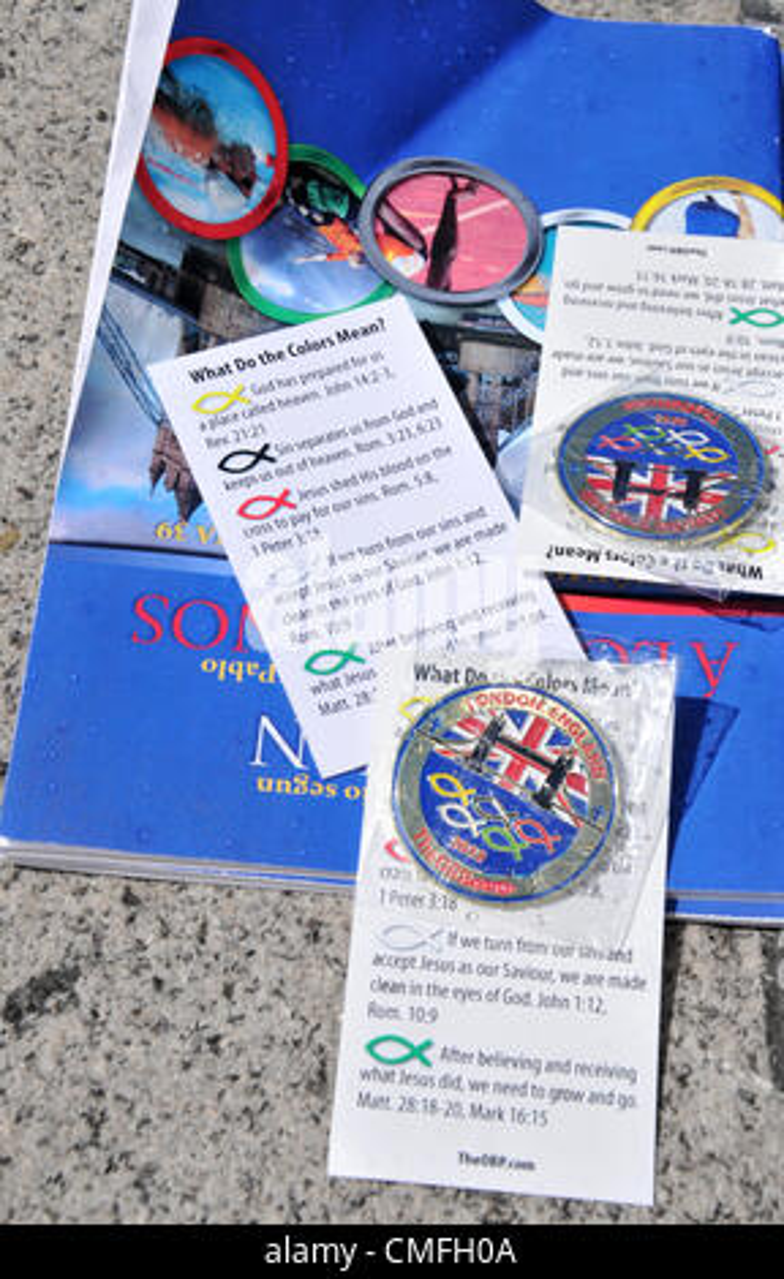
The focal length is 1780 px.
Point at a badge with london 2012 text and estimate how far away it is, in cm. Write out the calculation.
Location: (504, 793)
Opposite edges: (396, 763), (613, 825)
Size in pixels = √((613 − 396)² + (825 − 763)²) = 226 px
Actual size ≈ 3.8 cm
Depth = focal length × actual size ÷ size in pixels = 1780 × 3.8 ÷ 226 = 29.9 cm
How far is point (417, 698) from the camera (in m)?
0.308
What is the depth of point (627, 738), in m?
0.303
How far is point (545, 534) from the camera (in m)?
0.321
